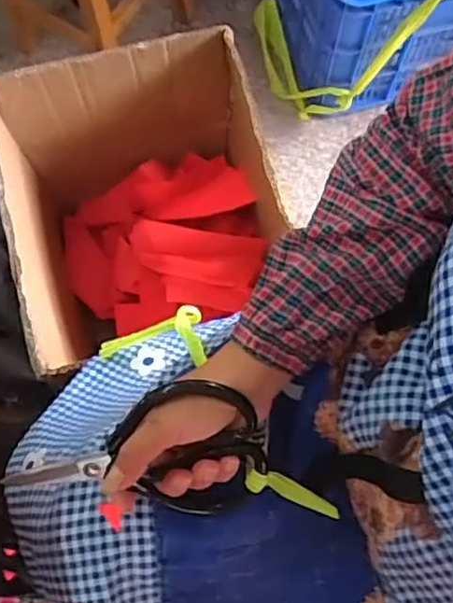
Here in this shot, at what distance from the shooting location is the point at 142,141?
963 mm

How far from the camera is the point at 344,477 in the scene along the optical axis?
0.472 metres

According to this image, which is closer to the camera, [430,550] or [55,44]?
[430,550]

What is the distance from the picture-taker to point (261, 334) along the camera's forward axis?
0.416 metres

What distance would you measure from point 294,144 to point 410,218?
2.817ft

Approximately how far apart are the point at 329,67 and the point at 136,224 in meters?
0.439

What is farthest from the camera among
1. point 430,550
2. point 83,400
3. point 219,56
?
point 219,56

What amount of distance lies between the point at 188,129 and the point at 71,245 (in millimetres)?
310

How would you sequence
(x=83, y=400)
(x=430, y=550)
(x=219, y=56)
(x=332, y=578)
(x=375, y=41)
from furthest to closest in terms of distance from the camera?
(x=375, y=41) → (x=219, y=56) → (x=83, y=400) → (x=332, y=578) → (x=430, y=550)

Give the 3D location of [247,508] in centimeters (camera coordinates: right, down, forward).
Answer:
(1.6, 15.1, 44.7)

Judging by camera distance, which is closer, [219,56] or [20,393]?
[219,56]

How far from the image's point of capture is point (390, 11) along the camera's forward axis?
0.949m

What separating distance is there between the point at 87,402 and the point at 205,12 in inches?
38.51

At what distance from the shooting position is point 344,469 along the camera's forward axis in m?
0.471

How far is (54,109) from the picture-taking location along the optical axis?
0.830 metres

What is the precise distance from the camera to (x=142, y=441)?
0.403m

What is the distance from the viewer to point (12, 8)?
3.757ft

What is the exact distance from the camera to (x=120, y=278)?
1.029 meters

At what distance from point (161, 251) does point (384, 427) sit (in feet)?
2.098

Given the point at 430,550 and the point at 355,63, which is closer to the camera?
the point at 430,550

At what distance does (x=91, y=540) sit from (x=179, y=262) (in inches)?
23.95

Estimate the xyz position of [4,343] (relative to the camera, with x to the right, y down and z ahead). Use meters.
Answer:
(-0.364, 0.070, 1.024)

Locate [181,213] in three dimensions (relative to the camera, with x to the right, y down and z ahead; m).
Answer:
(-0.070, -0.138, 0.978)
